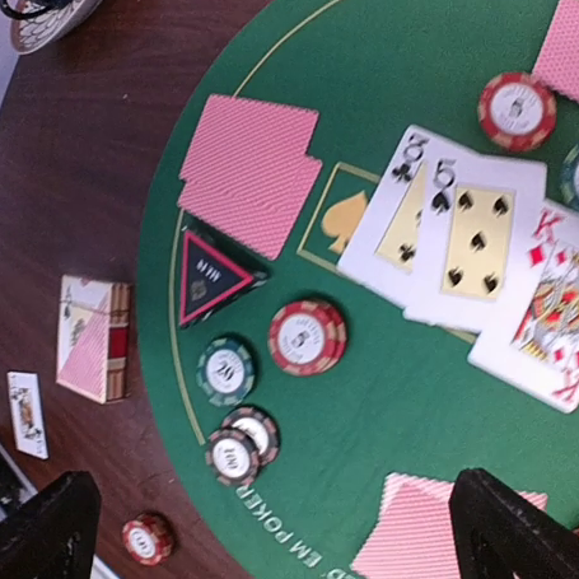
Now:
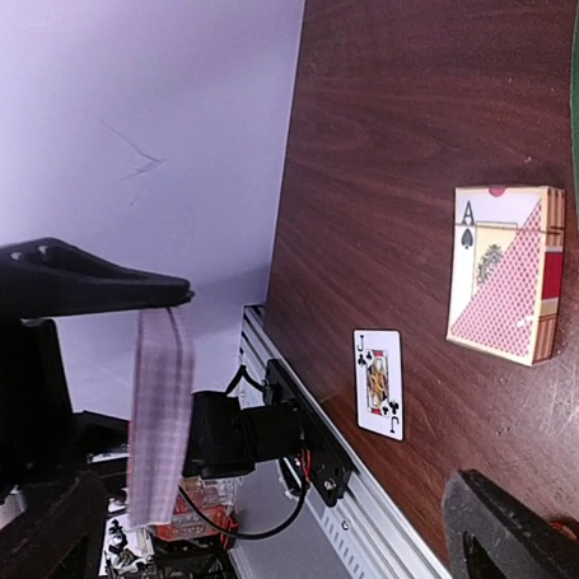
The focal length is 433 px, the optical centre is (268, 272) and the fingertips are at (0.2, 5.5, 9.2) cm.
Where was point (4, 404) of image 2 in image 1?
out of view
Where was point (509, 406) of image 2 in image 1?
[104, 432]
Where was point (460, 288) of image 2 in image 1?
[63, 346]
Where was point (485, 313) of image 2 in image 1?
[77, 365]
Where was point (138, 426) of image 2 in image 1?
out of view
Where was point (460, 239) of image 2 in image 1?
[63, 312]
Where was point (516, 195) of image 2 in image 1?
[94, 286]
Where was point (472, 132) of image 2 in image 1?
[84, 232]
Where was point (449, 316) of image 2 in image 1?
[57, 365]
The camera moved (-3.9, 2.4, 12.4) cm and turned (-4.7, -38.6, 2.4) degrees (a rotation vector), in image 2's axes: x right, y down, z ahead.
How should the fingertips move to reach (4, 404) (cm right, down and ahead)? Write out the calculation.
Match in image 1: out of view, so can't triangulate
Depth ~ 13.9 cm
Right of the camera ~ -10.1 cm
Down from the camera ~ 5.0 cm
Offset = (right, down, depth) - fingertips = (-10.1, 5.0, 13.9) - (0.2, 5.5, 9.2) = (-10.3, -0.5, 4.7) cm
Would closing now pinch that exact spot? no
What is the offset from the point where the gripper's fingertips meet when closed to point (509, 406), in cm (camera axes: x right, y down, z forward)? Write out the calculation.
Match in image 1: (104, 432)
Lens distortion: too large to triangulate
Depth ~ 22.0 cm
Right of the camera ~ 14.3 cm
Down from the camera ~ 7.9 cm
Offset = (right, down, depth) - fingertips = (14.3, 7.9, 22.0) - (0.2, 5.5, 9.2) = (14.1, 2.4, 12.8) cm
Would closing now pinch that exact spot? no
